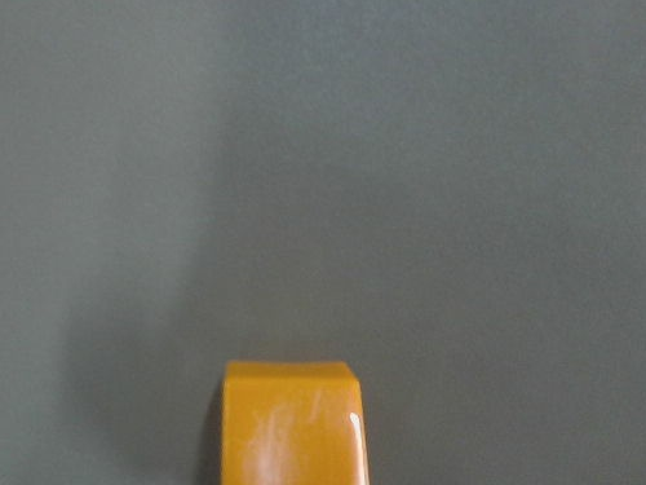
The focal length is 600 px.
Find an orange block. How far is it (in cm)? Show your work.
Location: (293, 462)
Opposite edges: (222, 449), (364, 449)
Size in pixels = 364 - 222 = 142 px
Physical size ~ 3.3 cm
Depth = focal length * physical size / size in pixels = 600 * 3.3 / 142 = 13.9 cm
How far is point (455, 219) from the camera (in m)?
0.170
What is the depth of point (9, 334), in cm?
17.3
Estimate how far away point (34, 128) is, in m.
0.174
